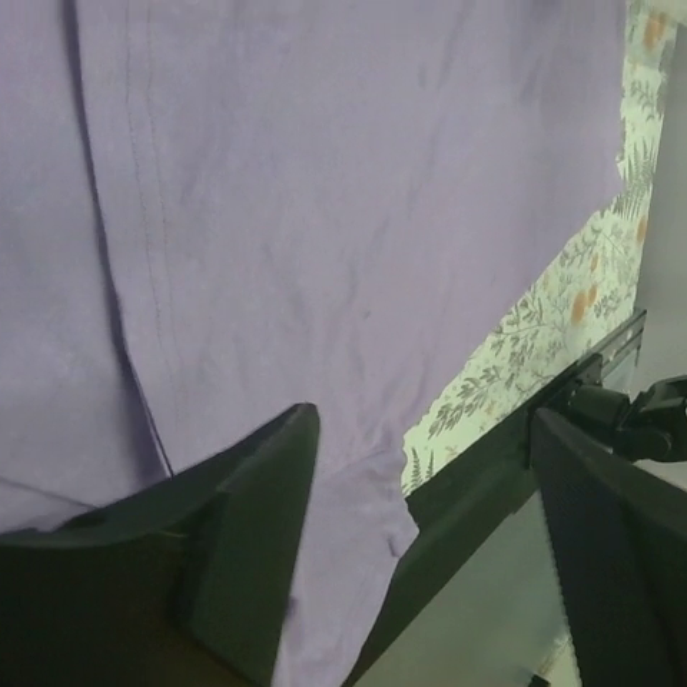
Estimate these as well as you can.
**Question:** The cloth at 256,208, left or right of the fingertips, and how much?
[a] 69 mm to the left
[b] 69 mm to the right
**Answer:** [a]

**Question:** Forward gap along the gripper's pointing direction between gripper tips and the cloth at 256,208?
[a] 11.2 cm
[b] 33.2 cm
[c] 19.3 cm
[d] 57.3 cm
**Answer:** [a]

